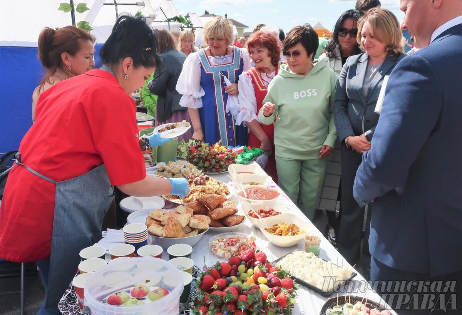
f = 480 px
length (the white square bowl at (x=285, y=220)) - 21 cm
object length the strawberry platter at (x=243, y=287) - 31 cm
the strawberry platter at (x=243, y=287) to the black serving tray at (x=313, y=287) straight line - 26 cm
max dimension of the white paper plate at (x=141, y=203) - 20 cm
